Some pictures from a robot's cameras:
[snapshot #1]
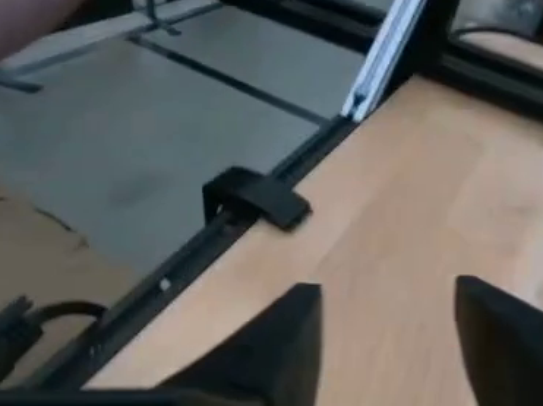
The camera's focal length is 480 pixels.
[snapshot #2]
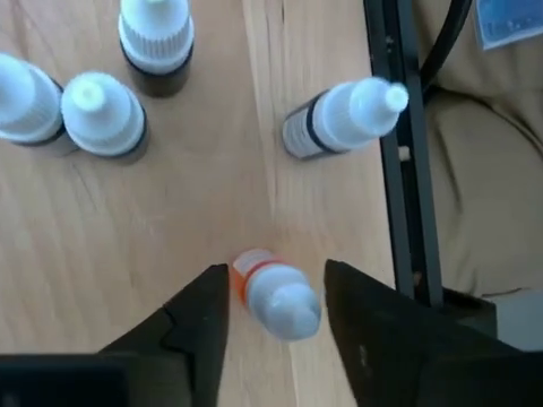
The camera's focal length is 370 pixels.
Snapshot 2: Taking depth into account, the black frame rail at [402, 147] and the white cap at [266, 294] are 9.0 cm apart.
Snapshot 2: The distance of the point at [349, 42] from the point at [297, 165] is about 5.0 cm.
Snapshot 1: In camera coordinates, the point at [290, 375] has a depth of 7.0 cm.
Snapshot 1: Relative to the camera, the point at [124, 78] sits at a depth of 205.9 cm.
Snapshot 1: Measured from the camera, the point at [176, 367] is 20.3 cm away.
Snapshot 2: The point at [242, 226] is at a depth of 13.0 cm.
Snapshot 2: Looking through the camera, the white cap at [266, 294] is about 9.0 cm away.
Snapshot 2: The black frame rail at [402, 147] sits 14.8 cm from the camera.
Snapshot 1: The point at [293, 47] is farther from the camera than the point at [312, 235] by 213.2 cm.
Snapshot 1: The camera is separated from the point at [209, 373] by 6.5 cm.
